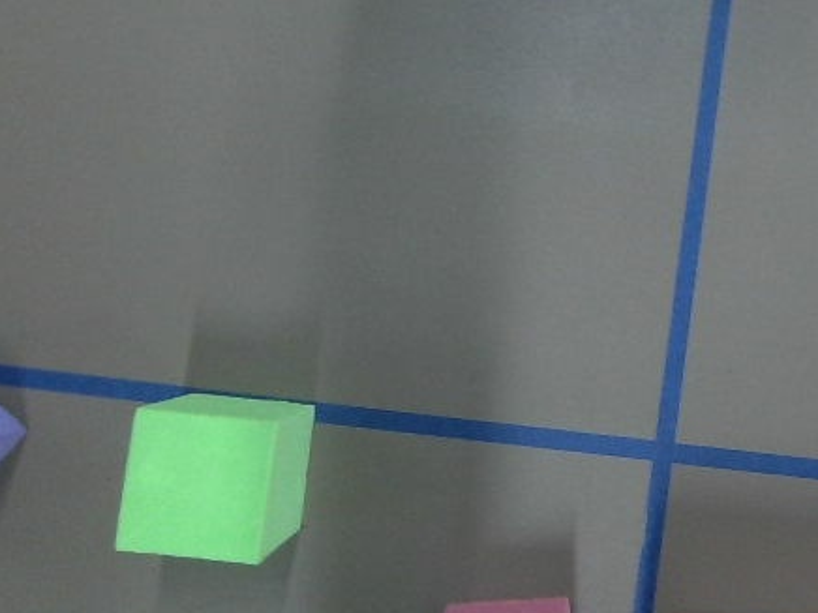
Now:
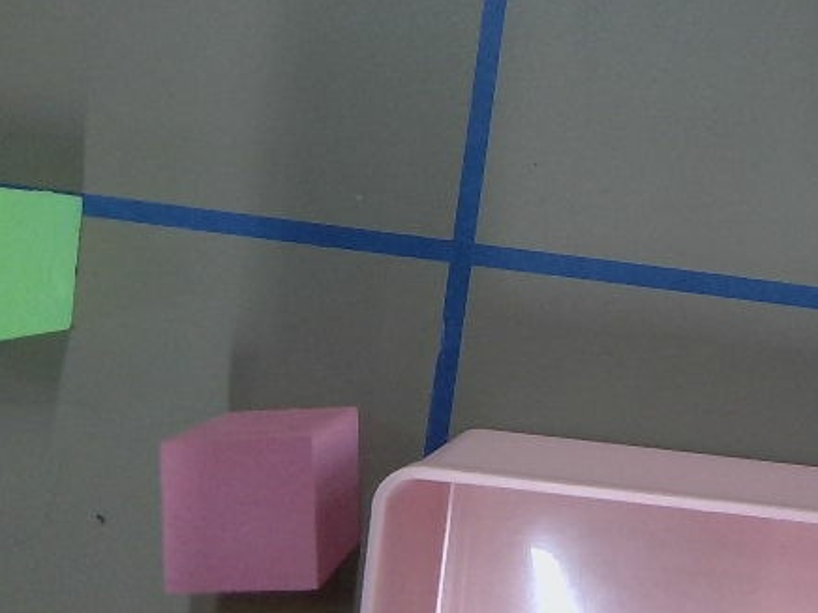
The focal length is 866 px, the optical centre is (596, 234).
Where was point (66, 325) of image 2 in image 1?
[298, 527]
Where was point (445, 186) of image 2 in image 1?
[647, 391]
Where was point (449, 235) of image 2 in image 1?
[652, 435]
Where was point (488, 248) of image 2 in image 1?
[687, 447]
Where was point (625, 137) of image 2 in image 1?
[808, 344]
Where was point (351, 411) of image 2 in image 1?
[565, 602]
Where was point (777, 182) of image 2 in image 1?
out of view
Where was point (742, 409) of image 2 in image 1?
out of view
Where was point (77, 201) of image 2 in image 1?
[311, 410]
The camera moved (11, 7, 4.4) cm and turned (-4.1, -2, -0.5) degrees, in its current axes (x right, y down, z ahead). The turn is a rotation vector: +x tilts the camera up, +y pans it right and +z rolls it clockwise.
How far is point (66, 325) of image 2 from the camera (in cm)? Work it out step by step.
Match in image 1: (298, 527)
Lens distortion: small
Without the rotation = (298, 527) rotated by (4.1, 2, 0.5) degrees = (335, 454)
Disparity in x = 335 - 66 = 269 px
Pixels from centre = 335 - 596 = -261 px
Depth = (focal length × move right - pixels from centre × move ahead) / disparity = (866 × 11 - (-261) × 4.4) / 269 = (9526 - (-1148.4)) / 269 = 10674.4 / 269 = 39.7 cm
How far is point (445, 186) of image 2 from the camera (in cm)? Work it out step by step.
Match in image 1: (647, 391)
Lens distortion: small
Without the rotation = (647, 391) rotated by (4.1, 2, 0.5) degrees = (676, 329)
Disparity in x = 676 - 445 = 231 px
Pixels from centre = 676 - 596 = 80 px
Depth = (focal length × move right - pixels from centre × move ahead) / disparity = (866 × 11 - 80 × 4.4) / 231 = (9526 - 352) / 231 = 9174 / 231 = 39.7 cm
